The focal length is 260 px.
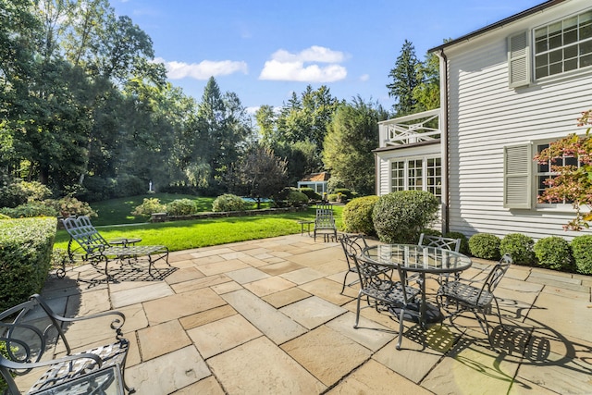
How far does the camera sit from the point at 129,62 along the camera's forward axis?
797 inches

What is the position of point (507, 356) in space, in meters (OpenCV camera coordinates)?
(2.01, 1.51, 2.49)

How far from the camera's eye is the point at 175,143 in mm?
24625

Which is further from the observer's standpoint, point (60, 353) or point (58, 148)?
point (58, 148)

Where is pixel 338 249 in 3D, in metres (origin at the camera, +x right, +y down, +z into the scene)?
(1.11, 1.37, 6.91)

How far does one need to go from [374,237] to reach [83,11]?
77.7 ft

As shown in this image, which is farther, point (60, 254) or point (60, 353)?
point (60, 254)

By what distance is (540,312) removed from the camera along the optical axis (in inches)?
133

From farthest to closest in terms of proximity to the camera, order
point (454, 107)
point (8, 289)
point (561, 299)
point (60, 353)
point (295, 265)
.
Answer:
point (454, 107)
point (295, 265)
point (561, 299)
point (8, 289)
point (60, 353)

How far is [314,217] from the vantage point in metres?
13.9

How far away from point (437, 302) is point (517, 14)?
678 centimetres

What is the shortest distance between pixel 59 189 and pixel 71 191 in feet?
3.37

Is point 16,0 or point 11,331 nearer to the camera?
point 11,331

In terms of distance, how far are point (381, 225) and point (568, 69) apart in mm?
5295

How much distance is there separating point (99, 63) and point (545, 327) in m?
25.9

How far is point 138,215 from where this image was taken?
1518 centimetres

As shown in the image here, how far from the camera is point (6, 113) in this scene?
1323cm

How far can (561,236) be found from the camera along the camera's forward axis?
554 cm

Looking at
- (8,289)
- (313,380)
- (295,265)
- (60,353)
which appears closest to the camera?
(313,380)

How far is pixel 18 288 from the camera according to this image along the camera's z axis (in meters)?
3.30

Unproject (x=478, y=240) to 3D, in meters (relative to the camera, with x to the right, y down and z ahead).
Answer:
(4.36, 1.04, 6.25)

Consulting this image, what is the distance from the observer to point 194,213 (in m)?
13.9

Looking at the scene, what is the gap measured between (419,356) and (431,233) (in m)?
5.23
